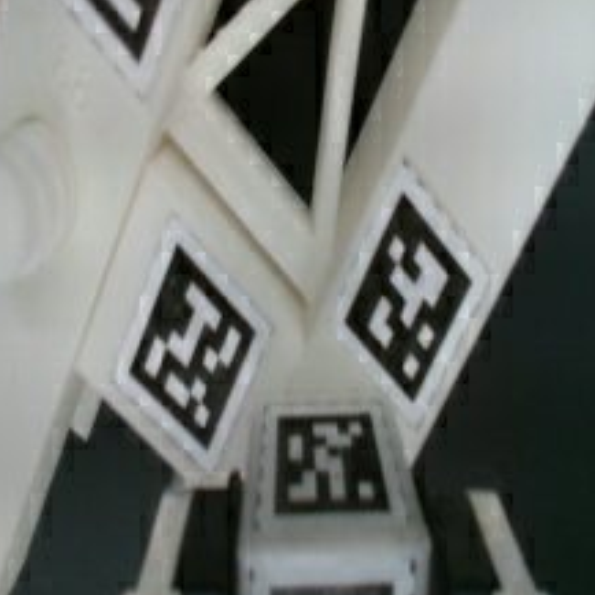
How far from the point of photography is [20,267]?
79mm

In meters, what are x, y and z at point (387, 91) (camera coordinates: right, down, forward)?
(0.023, -0.030, 0.110)

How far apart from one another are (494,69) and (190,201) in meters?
0.064

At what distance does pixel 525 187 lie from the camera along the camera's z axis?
9.2 cm

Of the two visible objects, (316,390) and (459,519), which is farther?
(316,390)

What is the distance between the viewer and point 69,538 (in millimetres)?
200

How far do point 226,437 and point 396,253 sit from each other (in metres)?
0.045

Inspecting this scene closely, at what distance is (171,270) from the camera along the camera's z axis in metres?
0.092

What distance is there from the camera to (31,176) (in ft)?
0.256

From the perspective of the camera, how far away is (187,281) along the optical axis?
0.093m

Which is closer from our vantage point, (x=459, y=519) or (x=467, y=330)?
(x=459, y=519)

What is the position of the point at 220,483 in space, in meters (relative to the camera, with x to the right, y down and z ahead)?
(-0.018, 0.025, 0.102)

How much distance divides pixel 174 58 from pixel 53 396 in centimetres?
4.9

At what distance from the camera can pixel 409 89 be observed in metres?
0.094

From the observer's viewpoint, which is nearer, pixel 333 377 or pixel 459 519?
pixel 459 519

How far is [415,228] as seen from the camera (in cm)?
9.3

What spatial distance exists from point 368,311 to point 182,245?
41 mm
